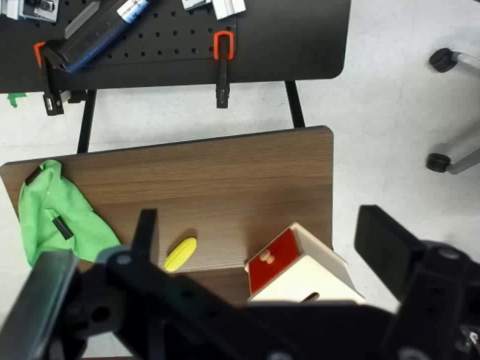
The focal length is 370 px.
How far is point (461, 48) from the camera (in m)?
1.13
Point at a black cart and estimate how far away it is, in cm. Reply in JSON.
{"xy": [292, 44], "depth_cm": 54.6}
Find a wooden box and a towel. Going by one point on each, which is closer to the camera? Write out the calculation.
Wooden box: pixel (300, 280), depth ≈ 57.3 cm
Towel: pixel (80, 207), depth ≈ 70.5 cm
Comparison: 57.3 < 70.5
Answer: wooden box
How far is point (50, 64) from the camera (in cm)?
55.6
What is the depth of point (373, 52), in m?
1.16
